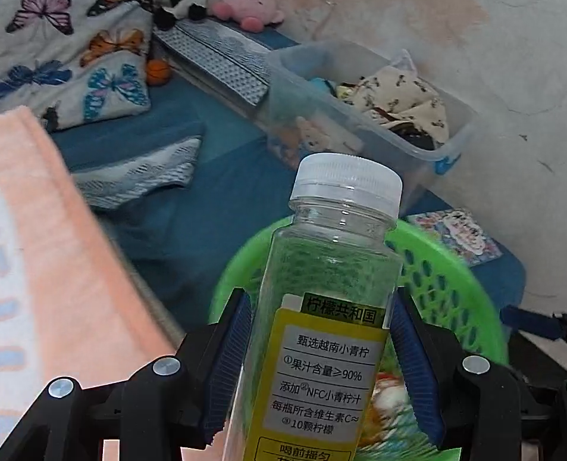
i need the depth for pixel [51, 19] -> Approx. 0.758m
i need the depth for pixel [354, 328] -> Approx. 0.098m
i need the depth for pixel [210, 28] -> Approx. 0.973m
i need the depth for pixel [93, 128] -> Approx. 0.868m
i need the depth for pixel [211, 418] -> Approx. 0.073m
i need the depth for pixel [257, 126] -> Approx. 0.978m
